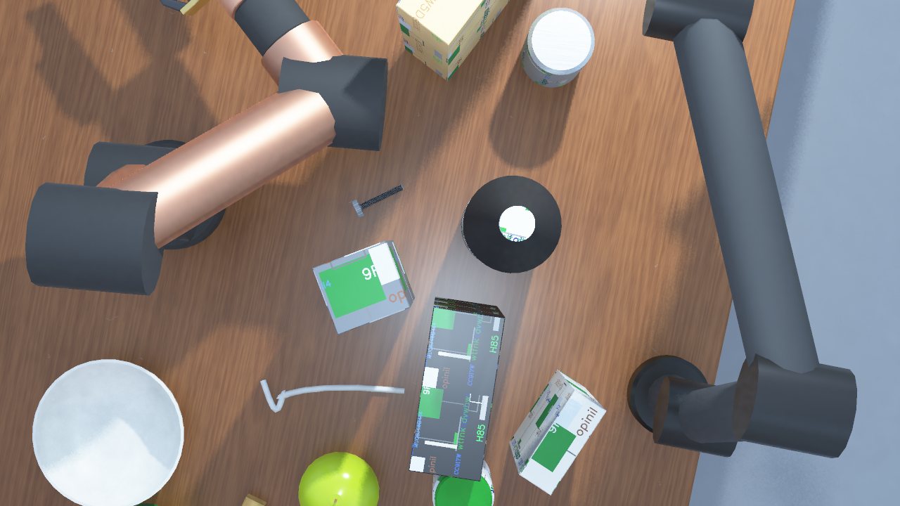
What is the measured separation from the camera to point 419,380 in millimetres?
1455

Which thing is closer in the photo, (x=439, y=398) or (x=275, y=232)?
(x=439, y=398)

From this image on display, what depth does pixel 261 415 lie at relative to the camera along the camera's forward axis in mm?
1455

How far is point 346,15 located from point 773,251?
2.138ft

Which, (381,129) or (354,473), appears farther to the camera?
(354,473)

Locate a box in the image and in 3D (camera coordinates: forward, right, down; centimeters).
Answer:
(555, 431), at (125.8, 9.7, 16.6)

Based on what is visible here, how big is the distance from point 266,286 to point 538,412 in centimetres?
32.1

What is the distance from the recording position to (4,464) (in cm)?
145.5

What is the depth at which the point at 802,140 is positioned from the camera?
2138 millimetres

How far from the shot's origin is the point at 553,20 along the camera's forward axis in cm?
132.9

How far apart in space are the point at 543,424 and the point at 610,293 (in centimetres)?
20.8

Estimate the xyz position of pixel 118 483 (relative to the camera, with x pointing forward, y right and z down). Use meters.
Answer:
(1.441, -0.352, 0.244)

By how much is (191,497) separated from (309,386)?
174 millimetres

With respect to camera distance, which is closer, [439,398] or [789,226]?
[439,398]

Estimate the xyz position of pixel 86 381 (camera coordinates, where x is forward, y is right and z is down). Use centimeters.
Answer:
(143.7, -38.4, 13.6)

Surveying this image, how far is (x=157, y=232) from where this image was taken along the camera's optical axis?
1.149 m

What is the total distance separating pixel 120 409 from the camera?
1450 mm

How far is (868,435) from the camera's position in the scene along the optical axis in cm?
214.4
